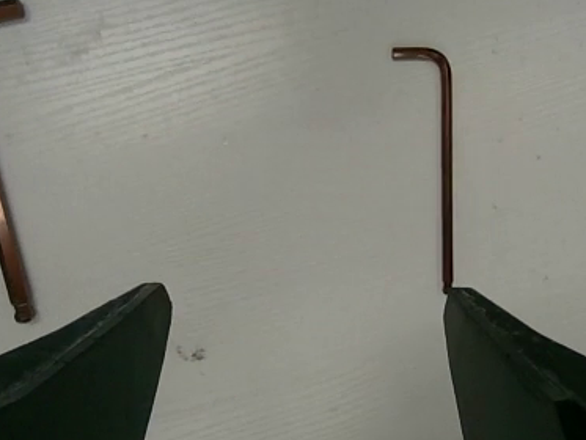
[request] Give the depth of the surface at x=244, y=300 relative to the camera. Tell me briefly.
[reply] The distance from the camera to the surface at x=244, y=300 is 36.2 cm.
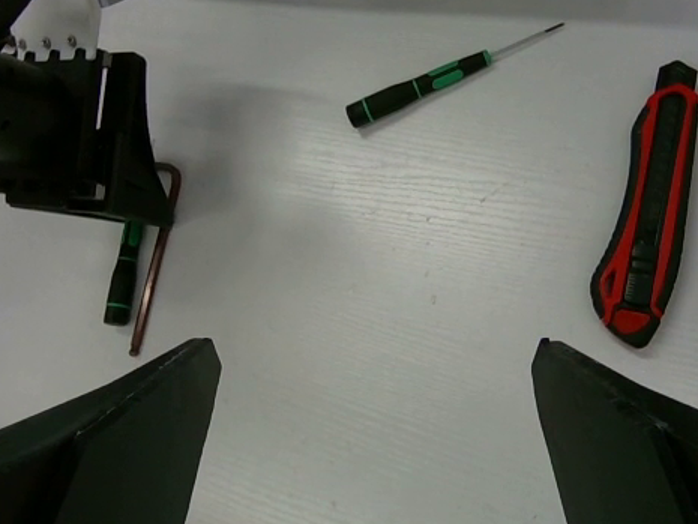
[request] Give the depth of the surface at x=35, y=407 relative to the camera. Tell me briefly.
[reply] The distance from the camera to the surface at x=35, y=407 is 44.6 cm.
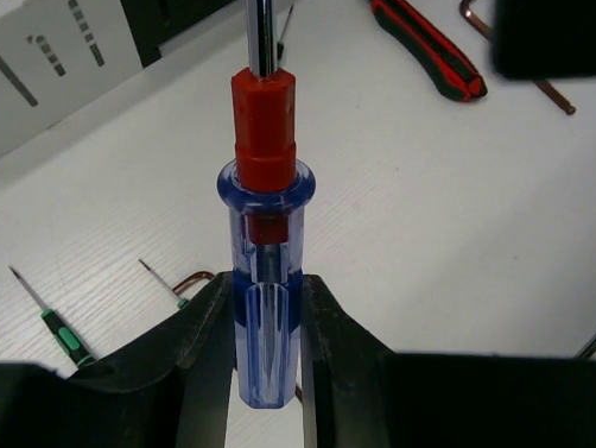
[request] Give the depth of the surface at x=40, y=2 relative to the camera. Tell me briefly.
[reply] The distance from the camera to the surface at x=40, y=2 is 29.0 cm.
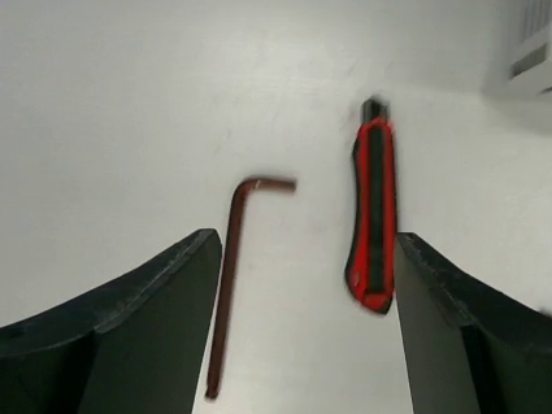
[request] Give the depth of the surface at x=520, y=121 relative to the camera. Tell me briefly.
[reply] The distance from the camera to the surface at x=520, y=121 is 36.8 cm.
